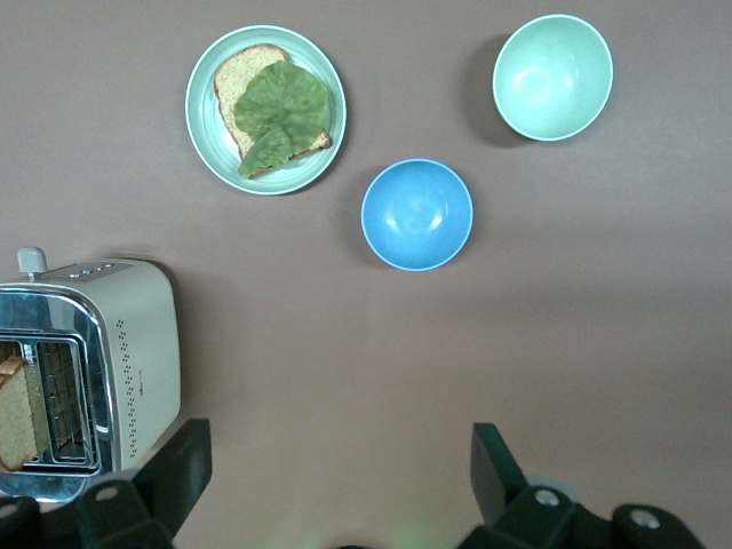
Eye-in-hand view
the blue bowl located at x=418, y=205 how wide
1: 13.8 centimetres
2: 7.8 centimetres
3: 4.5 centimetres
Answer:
1
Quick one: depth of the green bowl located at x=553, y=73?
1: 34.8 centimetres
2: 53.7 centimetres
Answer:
2
